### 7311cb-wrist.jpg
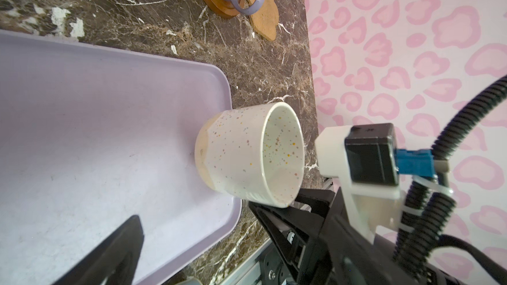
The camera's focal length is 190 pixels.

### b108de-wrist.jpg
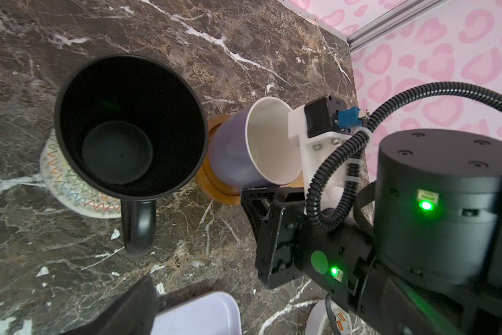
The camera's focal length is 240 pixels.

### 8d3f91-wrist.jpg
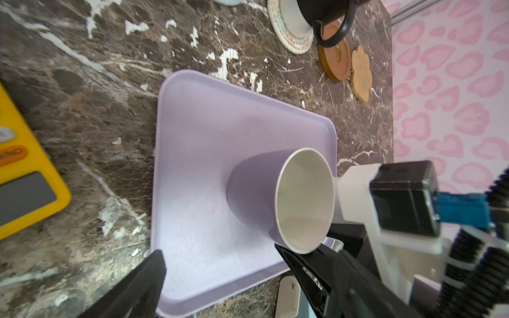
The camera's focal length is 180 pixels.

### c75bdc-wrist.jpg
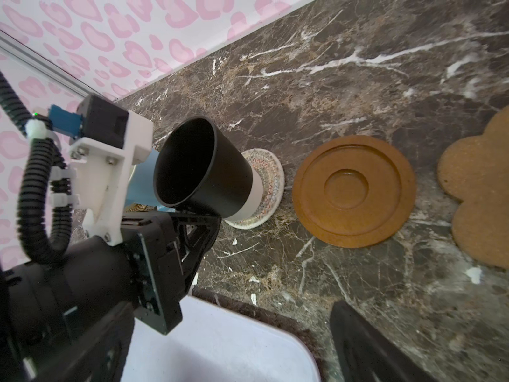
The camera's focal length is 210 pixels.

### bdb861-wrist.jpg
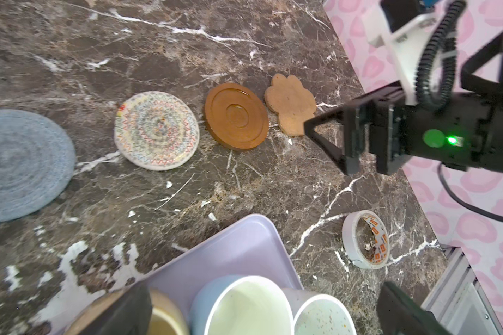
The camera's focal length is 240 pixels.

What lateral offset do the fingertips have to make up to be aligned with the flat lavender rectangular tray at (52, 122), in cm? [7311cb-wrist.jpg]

left 14.3

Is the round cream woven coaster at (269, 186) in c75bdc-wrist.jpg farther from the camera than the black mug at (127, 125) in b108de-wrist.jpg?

yes

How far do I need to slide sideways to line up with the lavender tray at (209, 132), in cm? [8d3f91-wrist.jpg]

left 4.0

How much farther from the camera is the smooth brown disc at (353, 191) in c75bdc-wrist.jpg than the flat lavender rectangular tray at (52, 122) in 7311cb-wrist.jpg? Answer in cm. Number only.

5.8

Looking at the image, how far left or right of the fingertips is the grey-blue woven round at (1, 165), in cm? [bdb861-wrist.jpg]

left 25.2

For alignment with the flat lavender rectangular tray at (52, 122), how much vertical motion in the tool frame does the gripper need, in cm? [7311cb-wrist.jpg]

up 1.3

